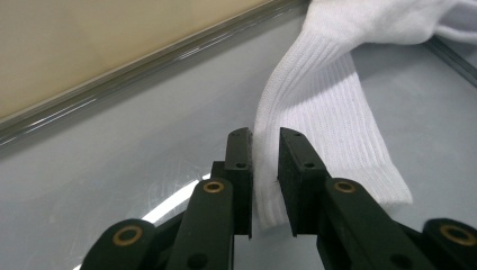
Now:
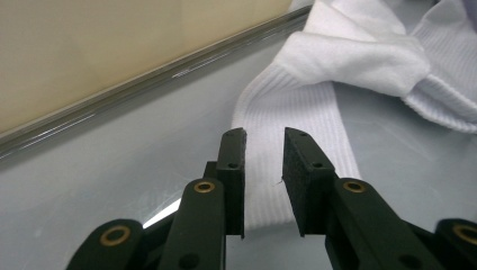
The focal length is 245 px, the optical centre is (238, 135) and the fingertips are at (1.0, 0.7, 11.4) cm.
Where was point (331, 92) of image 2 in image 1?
[352, 65]
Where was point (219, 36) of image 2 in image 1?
[231, 12]
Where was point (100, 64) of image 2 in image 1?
[102, 43]
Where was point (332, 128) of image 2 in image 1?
[357, 109]
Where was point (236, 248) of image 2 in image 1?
[244, 247]
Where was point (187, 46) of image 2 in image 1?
[195, 24]
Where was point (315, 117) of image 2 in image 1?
[339, 97]
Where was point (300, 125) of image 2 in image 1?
[322, 107]
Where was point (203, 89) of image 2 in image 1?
[214, 70]
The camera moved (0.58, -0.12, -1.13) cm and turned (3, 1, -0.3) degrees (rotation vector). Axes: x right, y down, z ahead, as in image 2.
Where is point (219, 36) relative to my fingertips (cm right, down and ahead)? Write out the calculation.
Same point in image 1: (231, 12)
Lens distortion: small
Without the rotation = (231, 12) rotated by (-3, -1, 0.3) degrees = (228, 28)
Disparity in x = 228 - 219 = 9 px, too small to triangulate
Depth ≈ 17.3 cm
Right of the camera = (x - centre x) × depth / focal length = (219 - 238) × 17.3 / 245 = -1.3 cm
Down from the camera = (y - centre y) × depth / focal length = (36 - 135) × 17.3 / 245 = -7.0 cm
From the fingertips = (right, down, depth) - fingertips = (-1.3, -7.0, 17.3) - (1.0, 0.7, 11.4) = (-2.3, -7.7, 5.9) cm
Between the fingers? no
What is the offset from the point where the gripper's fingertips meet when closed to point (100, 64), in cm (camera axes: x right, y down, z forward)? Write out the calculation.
Same point in image 1: (102, 43)
Lens distortion: small
Without the rotation = (102, 43) rotated by (-3, -1, 0.3) degrees = (99, 56)
Disparity in y = 56 - 64 = -8 px, too small to triangulate
Depth ≈ 13.3 cm
Right of the camera = (x - centre x) × depth / focal length = (100 - 238) × 13.3 / 245 = -7.5 cm
Down from the camera = (y - centre y) × depth / focal length = (64 - 135) × 13.3 / 245 = -3.9 cm
From the fingertips = (right, down, depth) - fingertips = (-7.5, -3.9, 13.3) - (1.0, 0.7, 11.4) = (-8.5, -4.6, 1.9) cm
Between the fingers? no
